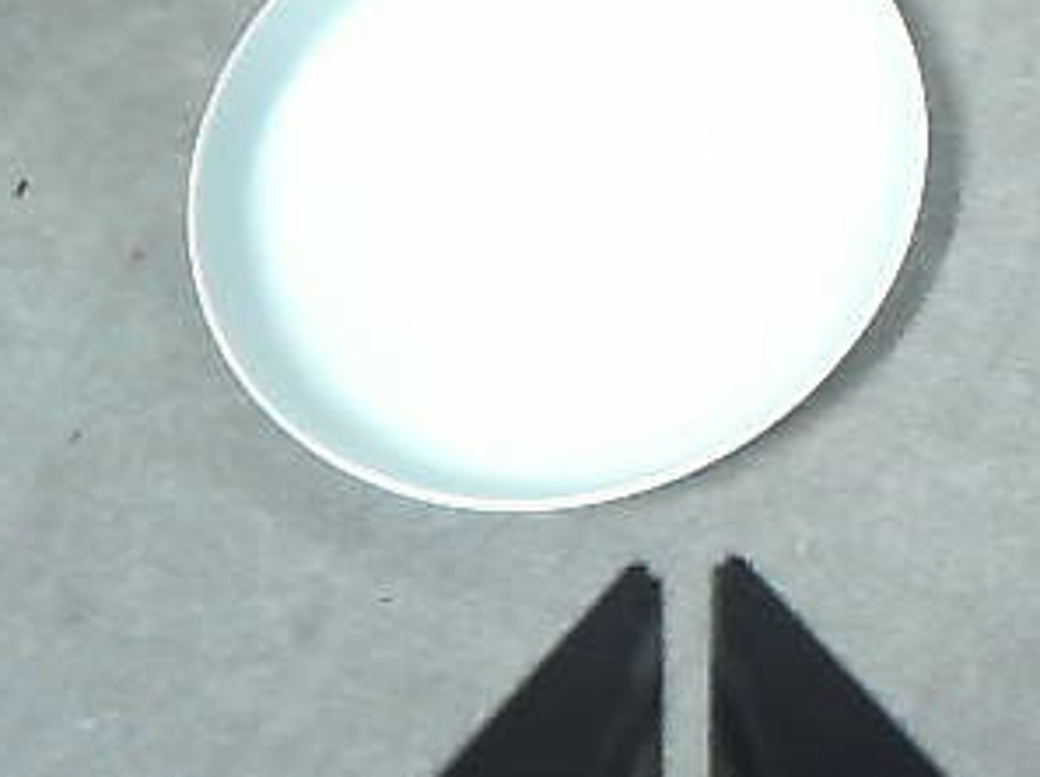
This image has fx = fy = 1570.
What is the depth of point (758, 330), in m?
0.374
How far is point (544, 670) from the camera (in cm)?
10.2
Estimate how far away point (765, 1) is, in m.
0.413
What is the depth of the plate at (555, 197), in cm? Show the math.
True size ≈ 18.6 cm
Opposite edges: (223, 345), (896, 8)
Apparent size = √((896 - 223)² + (345 - 8)²) = 753 px
Depth = focal length · true size / apparent size = 1570 · 18.6 / 753 = 38.8 cm
